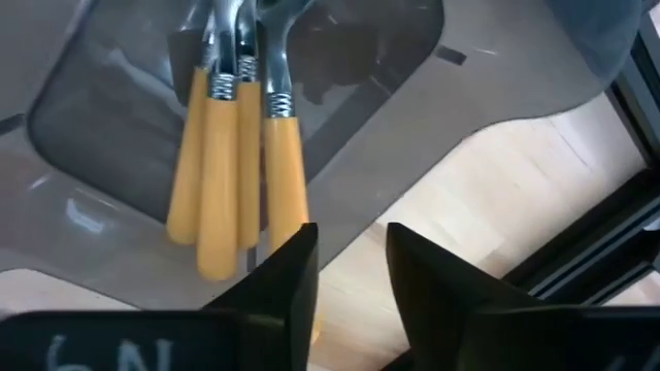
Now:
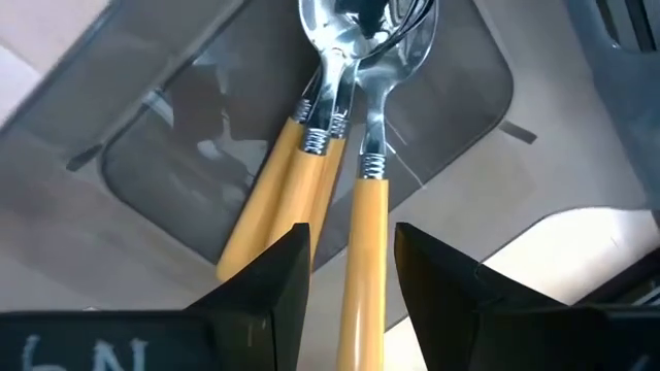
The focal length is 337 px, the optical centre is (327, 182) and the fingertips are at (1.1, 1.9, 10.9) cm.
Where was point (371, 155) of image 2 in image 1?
[278, 92]
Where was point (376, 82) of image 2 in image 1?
[277, 18]
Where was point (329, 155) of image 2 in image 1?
[242, 98]
